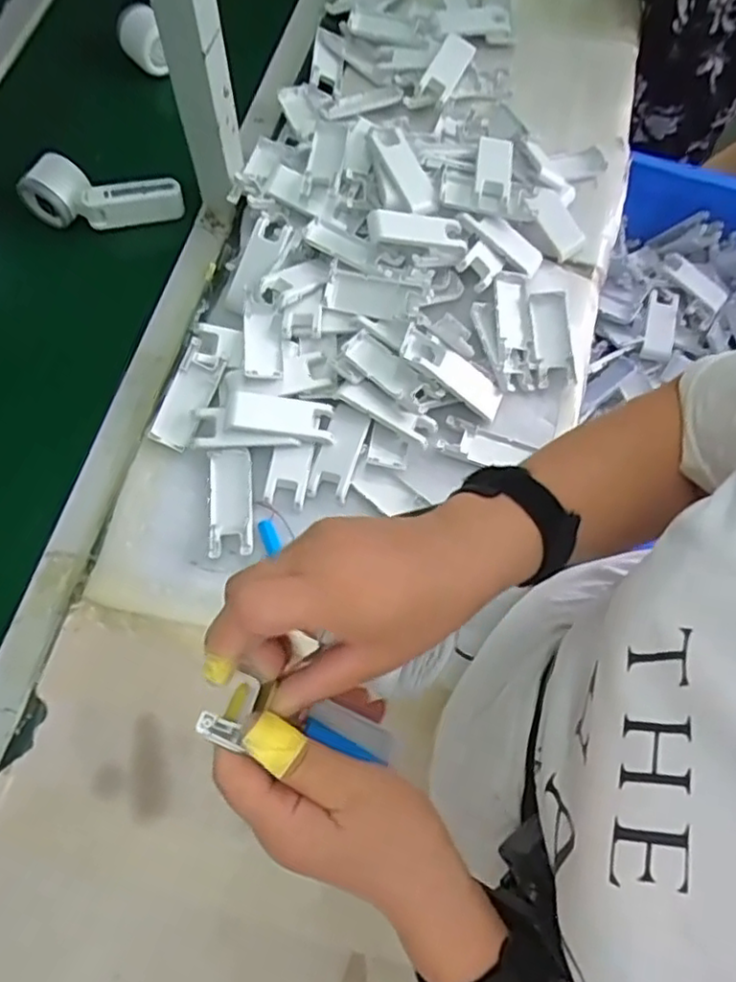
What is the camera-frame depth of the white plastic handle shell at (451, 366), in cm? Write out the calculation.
Opposite edges: (404, 336), (498, 407)
True span across the line of sight: about 12.0 cm
Span in pixels = sqrt((498 - 404)^2 + (407 - 336)^2) = 118 px
Focal length: about 660 px
Distance = focal length * true span / span in pixels = 660 * 12.0 / 118 = 67.1 cm
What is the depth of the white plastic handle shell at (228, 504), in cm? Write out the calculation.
Opposite edges: (221, 449), (220, 556)
True span across the line of sight: about 10.1 cm
Span in pixels = sqrt((221 - 220)^2 + (556 - 449)^2) = 107 px
Distance = focal length * true span / span in pixels = 660 * 10.1 / 107 = 62.3 cm
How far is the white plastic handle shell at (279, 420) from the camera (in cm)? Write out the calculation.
Opposite edges: (225, 419), (332, 436)
True span across the line of sight: about 10.5 cm
Span in pixels = sqrt((332 - 225)^2 + (436 - 419)^2) = 108 px
Distance = focal length * true span / span in pixels = 660 * 10.5 / 108 = 64.2 cm
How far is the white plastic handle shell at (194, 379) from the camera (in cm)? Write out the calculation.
Opposite edges: (224, 327), (168, 448)
True span across the line of sight: about 13.0 cm
Span in pixels = sqrt((224 - 168)^2 + (448 - 327)^2) = 133 px
Distance = focal length * true span / span in pixels = 660 * 13.0 / 133 = 64.5 cm
